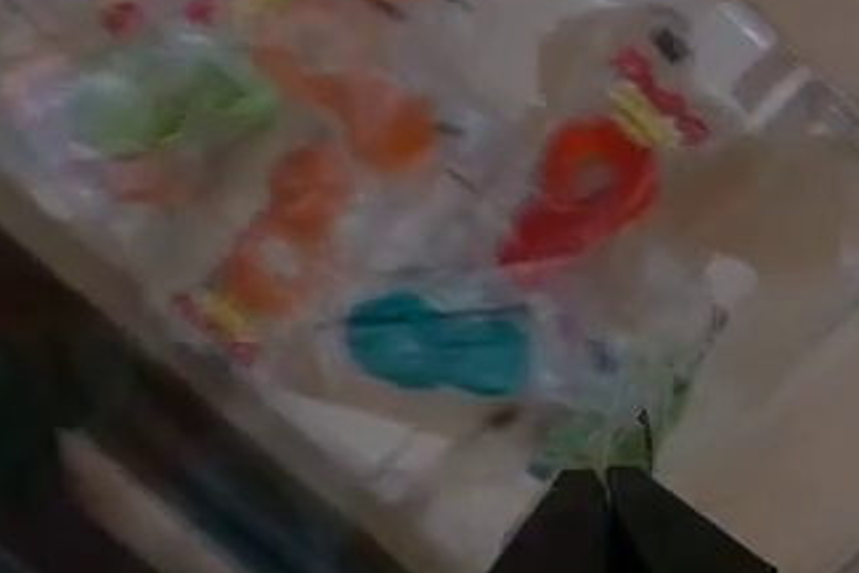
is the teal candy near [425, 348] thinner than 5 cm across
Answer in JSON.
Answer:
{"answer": true}
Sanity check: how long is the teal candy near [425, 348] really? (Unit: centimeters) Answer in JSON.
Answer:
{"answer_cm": 5}
